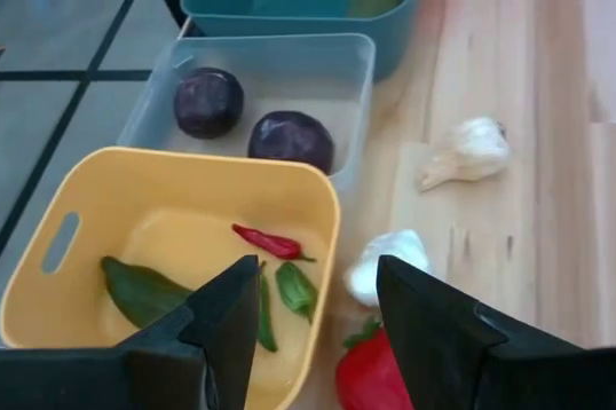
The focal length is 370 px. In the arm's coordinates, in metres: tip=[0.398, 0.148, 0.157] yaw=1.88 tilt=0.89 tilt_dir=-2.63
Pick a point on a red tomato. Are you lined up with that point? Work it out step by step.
Red tomato: at (372, 372)
Going straight down, the gripper lands at: (353, 341)
Error right in the image ≈ 0.009 m
Error up in the image ≈ -0.018 m
Image right, in the arm's axes = (cos(yaw), sin(yaw)) = (cos(1.88), sin(1.88)) = (-0.304, 0.953)
Image up, in the arm's axes = (-sin(yaw), cos(yaw)) = (-0.953, -0.304)
Move = error right × image right + error up × image up = 0.009 × (-0.304, 0.953) + (-0.018) × (-0.953, -0.304) = (0.014, 0.014) m
Goal = tip + move = (0.398, 0.148) + (0.014, 0.014) = (0.412, 0.162) m
Distance to move = √(0.014² + 0.014²) = 0.01980 m
Lined up (within 0.02 m)? 0.01980 < 0.02, so yes
